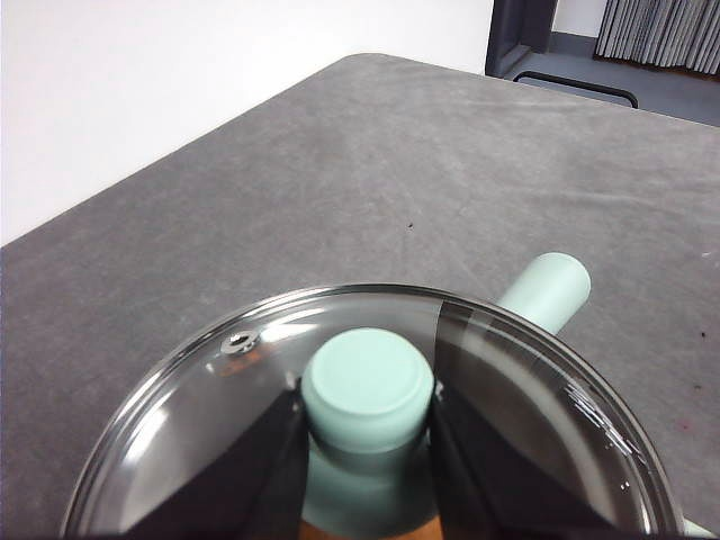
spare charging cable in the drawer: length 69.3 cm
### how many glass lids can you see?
There is one glass lid.

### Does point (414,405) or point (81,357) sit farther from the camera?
point (81,357)

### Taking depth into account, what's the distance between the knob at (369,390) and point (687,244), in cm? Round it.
44

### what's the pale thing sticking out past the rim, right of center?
It's a pale mint-green handle, apparently belonging to the pan under the lid.

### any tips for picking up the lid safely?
Grip it firmly by the knob on top and keep it level so the glass doesn't slip or hit anything.

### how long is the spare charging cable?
69.3 cm

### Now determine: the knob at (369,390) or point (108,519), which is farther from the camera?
point (108,519)

